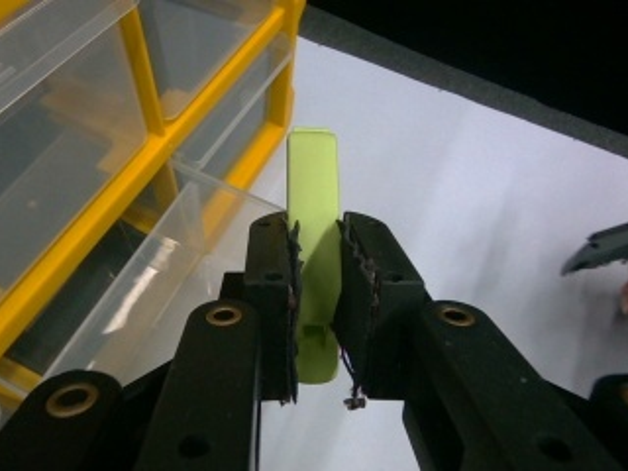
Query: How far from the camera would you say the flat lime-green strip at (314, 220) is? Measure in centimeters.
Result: 9.3
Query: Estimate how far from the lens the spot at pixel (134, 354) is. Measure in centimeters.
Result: 24.1
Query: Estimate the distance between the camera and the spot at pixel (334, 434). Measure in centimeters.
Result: 24.8
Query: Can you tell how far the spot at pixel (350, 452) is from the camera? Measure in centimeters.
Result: 24.5
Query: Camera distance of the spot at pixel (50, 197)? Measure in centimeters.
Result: 14.2
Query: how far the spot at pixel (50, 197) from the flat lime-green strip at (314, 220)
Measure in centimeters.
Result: 10.6
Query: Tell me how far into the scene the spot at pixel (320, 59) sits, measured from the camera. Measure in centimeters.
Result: 41.0
